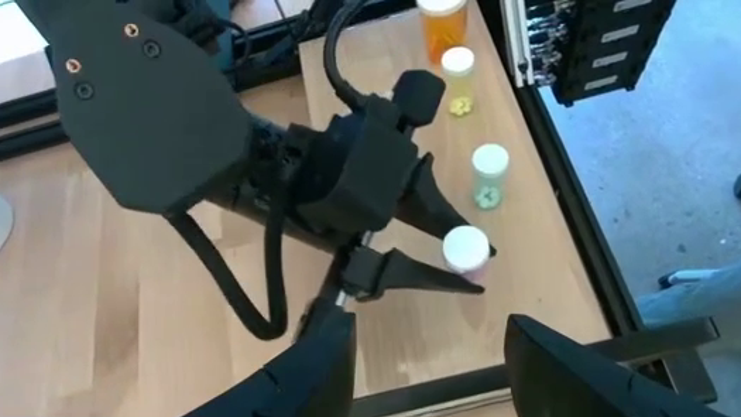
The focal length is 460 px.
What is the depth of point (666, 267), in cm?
120.4
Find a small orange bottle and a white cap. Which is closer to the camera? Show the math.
Small orange bottle: at (450, 21), depth ~ 41.5 cm
White cap: at (466, 245), depth ~ 26.7 cm
Depths: 26.7 < 41.5
Closer to the camera: white cap
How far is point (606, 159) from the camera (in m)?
1.347
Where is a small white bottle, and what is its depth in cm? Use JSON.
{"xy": [491, 156], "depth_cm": 34.0}
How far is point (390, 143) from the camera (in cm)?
21.1
